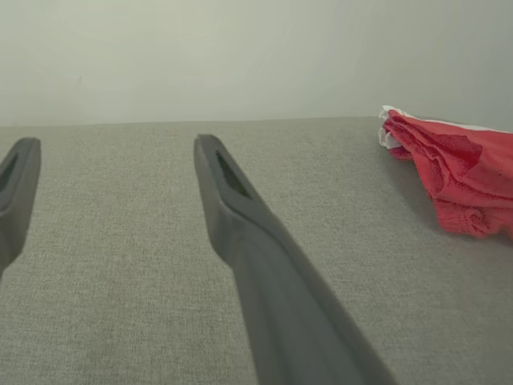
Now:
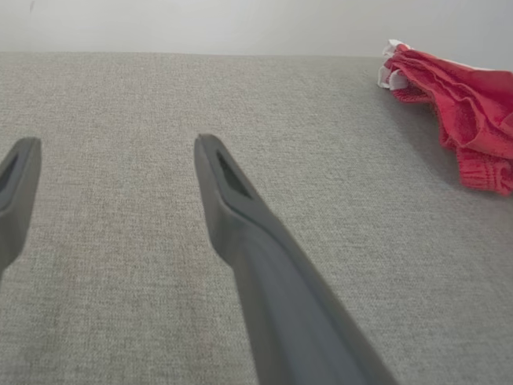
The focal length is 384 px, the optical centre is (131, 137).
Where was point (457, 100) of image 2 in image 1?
[430, 158]
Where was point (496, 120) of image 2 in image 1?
[459, 175]
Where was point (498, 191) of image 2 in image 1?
[473, 234]
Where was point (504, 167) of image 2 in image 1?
[474, 214]
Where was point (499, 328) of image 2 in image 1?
[461, 345]
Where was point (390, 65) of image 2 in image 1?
[384, 127]
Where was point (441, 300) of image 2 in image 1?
[412, 323]
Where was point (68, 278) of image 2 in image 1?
[119, 304]
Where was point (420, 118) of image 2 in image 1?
[412, 173]
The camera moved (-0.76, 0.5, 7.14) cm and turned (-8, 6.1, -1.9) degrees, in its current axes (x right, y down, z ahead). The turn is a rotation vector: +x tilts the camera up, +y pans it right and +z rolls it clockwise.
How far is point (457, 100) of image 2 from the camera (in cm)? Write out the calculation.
In image 1: (430, 158)
Lens distortion: too large to triangulate
Estimated depth ≈ 22.4 cm
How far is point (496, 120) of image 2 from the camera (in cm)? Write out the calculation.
In image 1: (459, 175)
Lens distortion: too large to triangulate
Estimated depth ≈ 20.0 cm
